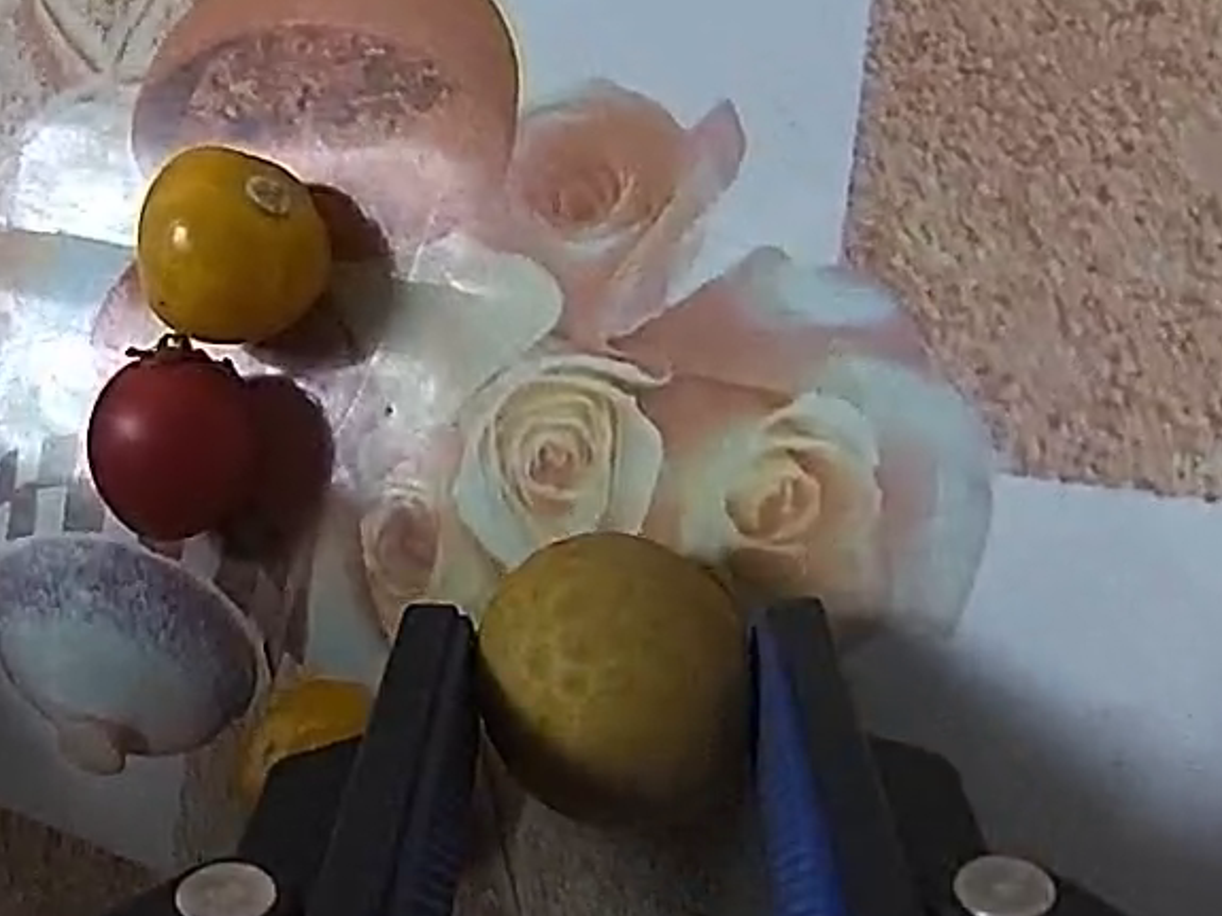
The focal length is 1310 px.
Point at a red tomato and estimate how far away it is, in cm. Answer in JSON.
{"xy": [171, 438], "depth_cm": 13.5}
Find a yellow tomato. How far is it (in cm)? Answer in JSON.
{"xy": [230, 226], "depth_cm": 13.5}
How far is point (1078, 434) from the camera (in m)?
0.12
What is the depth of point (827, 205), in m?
0.14
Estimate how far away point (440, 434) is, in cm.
14.3
